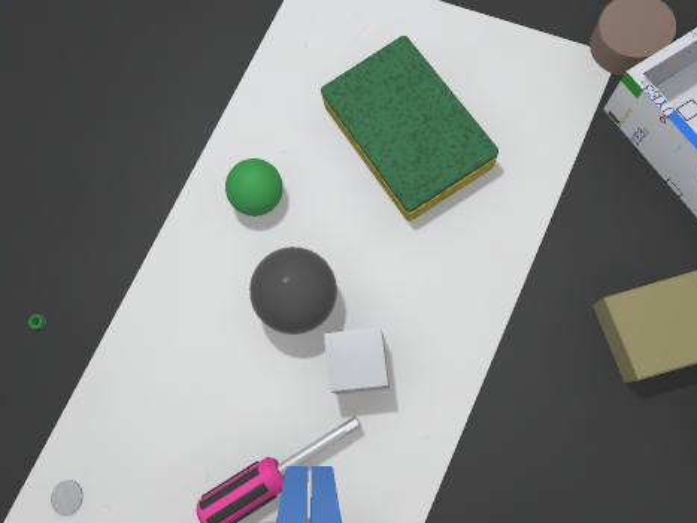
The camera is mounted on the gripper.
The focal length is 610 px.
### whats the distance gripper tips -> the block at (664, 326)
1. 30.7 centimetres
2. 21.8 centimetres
1

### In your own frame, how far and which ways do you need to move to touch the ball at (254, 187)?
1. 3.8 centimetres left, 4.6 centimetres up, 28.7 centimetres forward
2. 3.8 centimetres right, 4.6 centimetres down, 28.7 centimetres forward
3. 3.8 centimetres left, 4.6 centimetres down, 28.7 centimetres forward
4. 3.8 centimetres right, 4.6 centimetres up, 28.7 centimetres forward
1

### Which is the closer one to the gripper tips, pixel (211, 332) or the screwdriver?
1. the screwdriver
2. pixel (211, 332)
1

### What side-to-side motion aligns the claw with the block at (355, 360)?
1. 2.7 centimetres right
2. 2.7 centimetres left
1

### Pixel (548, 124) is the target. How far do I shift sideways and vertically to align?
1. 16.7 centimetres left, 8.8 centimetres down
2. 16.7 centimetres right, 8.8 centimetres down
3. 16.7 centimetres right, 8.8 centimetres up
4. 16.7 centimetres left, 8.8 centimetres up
3

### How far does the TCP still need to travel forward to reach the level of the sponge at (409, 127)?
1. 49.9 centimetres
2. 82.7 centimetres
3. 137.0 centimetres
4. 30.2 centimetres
4

